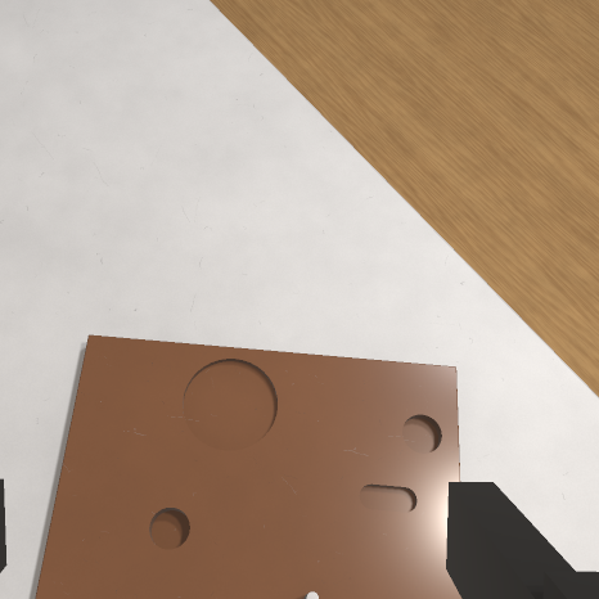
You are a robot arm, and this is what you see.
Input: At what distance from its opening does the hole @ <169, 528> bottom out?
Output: Around 0.9 centimetres
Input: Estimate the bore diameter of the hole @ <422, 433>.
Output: Around 1.9 centimetres
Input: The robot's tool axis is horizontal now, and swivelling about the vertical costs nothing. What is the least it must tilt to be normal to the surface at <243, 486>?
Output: Around 90 deg
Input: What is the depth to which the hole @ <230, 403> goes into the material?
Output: Around 0.4 centimetres
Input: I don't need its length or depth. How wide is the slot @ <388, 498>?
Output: Around 1.1 centimetres
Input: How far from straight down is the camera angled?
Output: Around 26 deg
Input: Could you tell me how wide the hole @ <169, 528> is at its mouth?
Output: Around 1.8 centimetres
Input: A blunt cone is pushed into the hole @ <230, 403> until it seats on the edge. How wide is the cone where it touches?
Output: Around 4.5 centimetres
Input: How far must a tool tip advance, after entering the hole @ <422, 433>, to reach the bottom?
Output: Around 0.6 centimetres
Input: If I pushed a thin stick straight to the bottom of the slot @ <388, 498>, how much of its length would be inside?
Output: Around 0.4 centimetres
